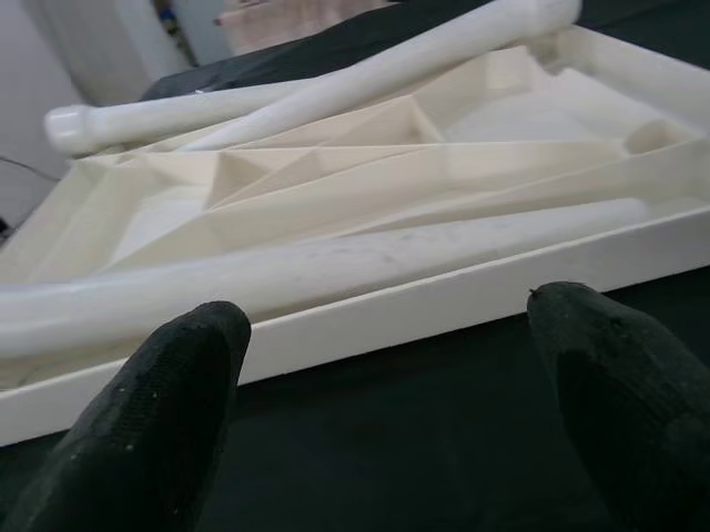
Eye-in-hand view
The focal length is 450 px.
Question: How far is pixel (211,269) to pixel (314,164)? [m] Roughly is fine. Number only.
Answer: 0.12

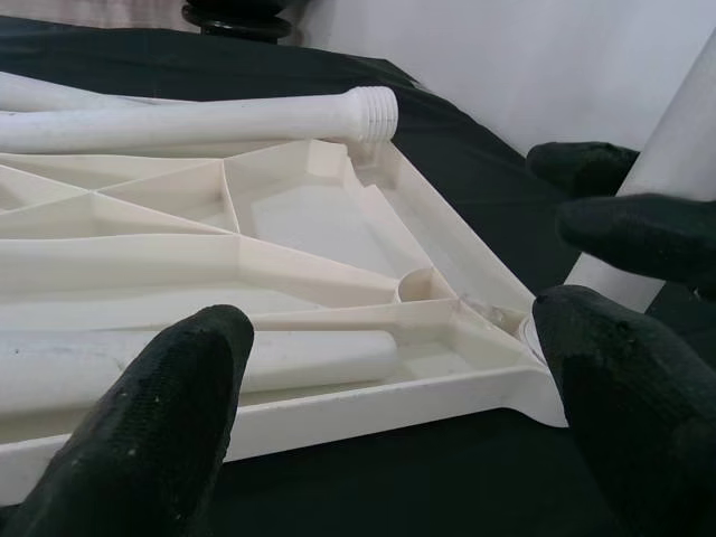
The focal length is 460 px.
Question: How far is pixel (416,84) to pixel (495,269)? [m] Roughly is fine. Number only.
Answer: 0.60

